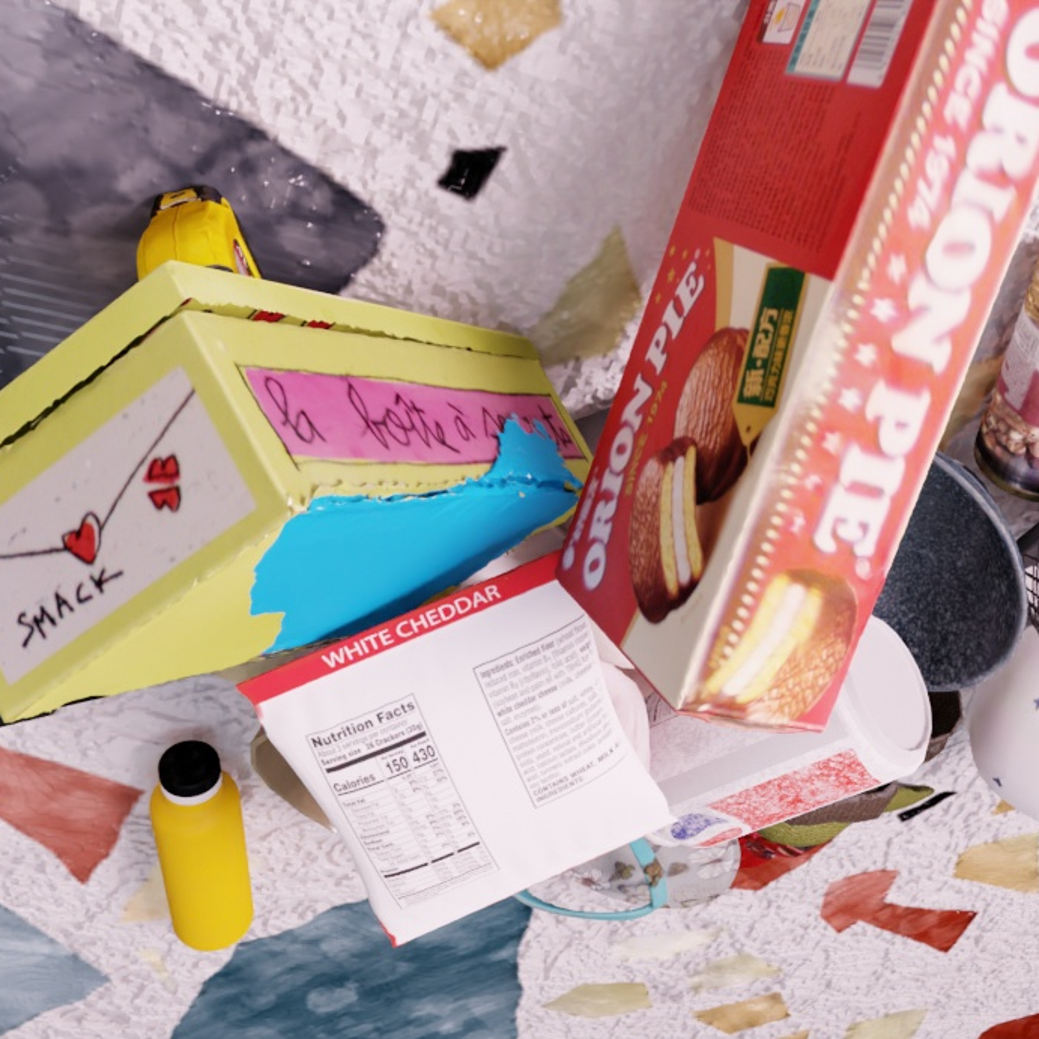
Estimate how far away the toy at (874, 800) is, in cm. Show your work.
Edge pixels: (758, 854), (960, 695)
Physical size ≈ 13.6 cm
Size in pixels = √((960 - 758)² + (854 - 695)²) = 257 px
Focal length ≈ 1380 px
Distance = focal length × physical size / size in pixels = 1380 × 13.6 / 257 = 73.0 cm
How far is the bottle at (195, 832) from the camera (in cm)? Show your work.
Edge pixels: (184, 740), (219, 949)
Physical size ≈ 10.9 cm
Size in pixels = √((219 - 184)² + (949 - 740)²) = 212 px
Distance = focal length × physical size / size in pixels = 1380 × 10.9 / 212 = 71.0 cm
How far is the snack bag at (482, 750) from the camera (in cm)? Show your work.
Edge pixels: (286, 762), (594, 627)
Physical size ≈ 13.1 cm
Size in pixels = √((594 - 286)² + (762 - 627)²) = 336 px
Distance = focal length × physical size / size in pixels = 1380 × 13.1 / 336 = 53.8 cm
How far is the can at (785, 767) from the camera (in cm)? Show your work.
Edge pixels: (654, 780), (924, 683)
Physical size ≈ 13.0 cm
Size in pixels = √((924 - 654)² + (780 - 683)²) = 287 px
Distance = focal length × physical size / size in pixels = 1380 × 13.0 / 287 = 62.5 cm
